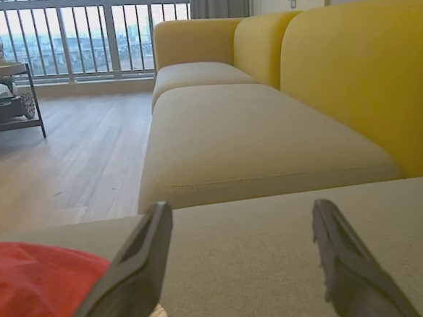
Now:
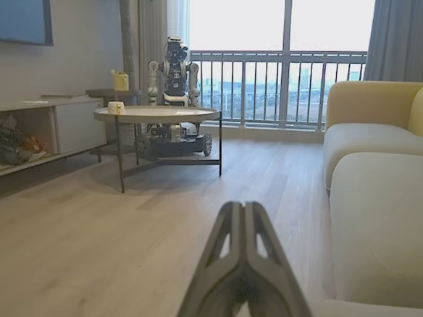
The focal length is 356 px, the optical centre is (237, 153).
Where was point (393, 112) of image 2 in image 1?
[218, 49]
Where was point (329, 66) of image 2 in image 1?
[154, 7]
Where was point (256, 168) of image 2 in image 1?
[89, 124]
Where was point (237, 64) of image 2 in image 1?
[50, 11]
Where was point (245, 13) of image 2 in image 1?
out of view
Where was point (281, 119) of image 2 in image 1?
[115, 69]
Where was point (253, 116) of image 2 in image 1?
[82, 69]
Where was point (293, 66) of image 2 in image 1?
[116, 9]
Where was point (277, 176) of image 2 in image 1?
[112, 128]
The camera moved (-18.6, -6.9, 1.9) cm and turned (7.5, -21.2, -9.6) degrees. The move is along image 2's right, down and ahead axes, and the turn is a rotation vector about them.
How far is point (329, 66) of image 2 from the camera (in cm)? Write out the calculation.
Same point in image 1: (154, 7)
Lens distortion: small
With the camera's turn undone = (154, 7) rotated by (-7.5, 21.2, 9.6) degrees = (308, 59)
Disparity in x = 308 - 329 = -21 px
Pixels from centre = 308 - 237 = 71 px
Depth = (focal length * move right - pixels from centre * move ahead) / disparity = (356 * (-18.6) - 71 * 1.9) / (-21) = (-6621.6 - 134.9) / (-21) = -6756.5 / (-21) = 321.7 cm
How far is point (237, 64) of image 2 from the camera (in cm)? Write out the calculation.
Same point in image 1: (50, 11)
Lens distortion: small
With the camera's turn undone = (50, 11) rotated by (-7.5, 21.2, 9.6) degrees = (218, 59)
Disparity in x = 218 - 237 = -19 px
Pixels from centre = 218 - 237 = -19 px
Depth = (focal length * move right - pixels from centre * move ahead) / disparity = (356 * (-18.6) - (-19) * 1.9) / (-19) = (-6621.6 - (-36.1)) / (-19) = -6585.5 / (-19) = 346.6 cm
